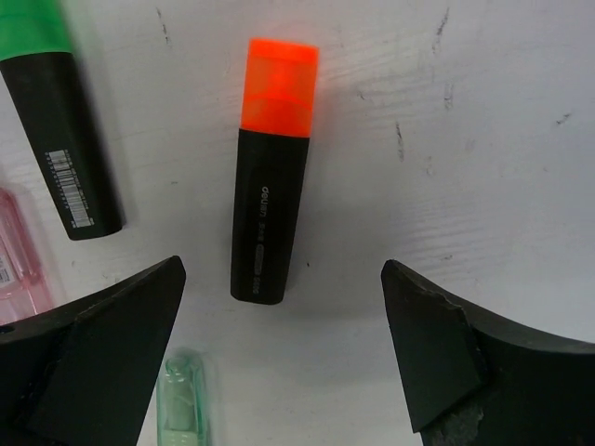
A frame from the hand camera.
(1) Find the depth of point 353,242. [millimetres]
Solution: 161 mm
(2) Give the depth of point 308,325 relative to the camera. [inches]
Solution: 6.8 in
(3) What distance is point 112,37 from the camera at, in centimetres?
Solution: 14.3 cm
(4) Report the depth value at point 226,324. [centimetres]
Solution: 17.5 cm
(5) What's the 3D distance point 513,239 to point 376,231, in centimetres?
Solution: 6.0 cm
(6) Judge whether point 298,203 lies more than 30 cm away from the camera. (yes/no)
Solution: no
